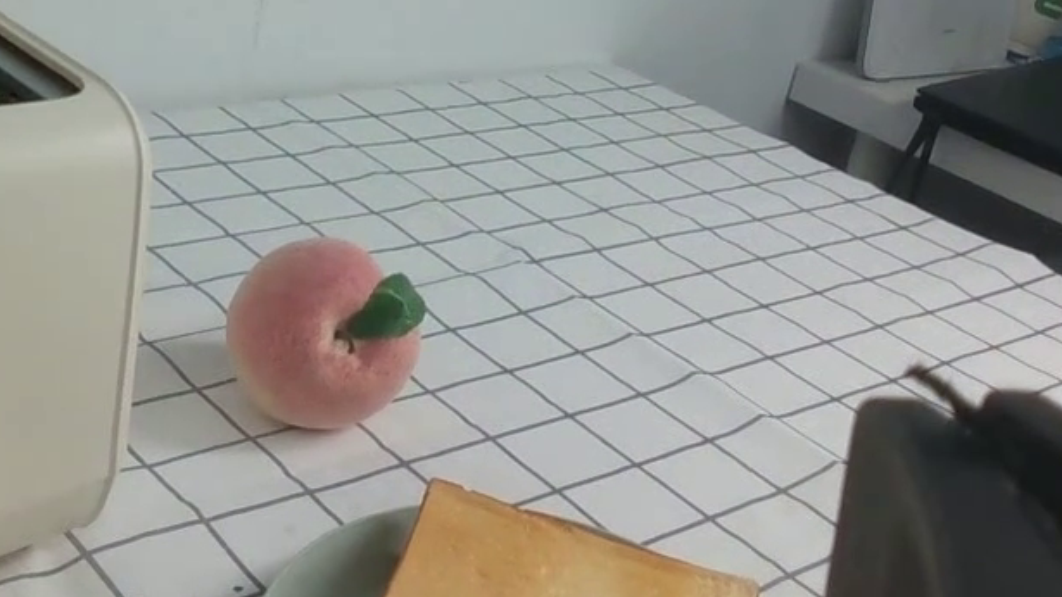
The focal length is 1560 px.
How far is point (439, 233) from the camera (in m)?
0.846
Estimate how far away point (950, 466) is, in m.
0.102
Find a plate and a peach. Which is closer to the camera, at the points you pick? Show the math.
Plate: at (325, 596), depth: about 51.4 cm
Peach: at (325, 314), depth: about 61.1 cm
Depths: 51.4 < 61.1
Closer to the camera: plate
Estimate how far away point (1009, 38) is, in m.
1.473
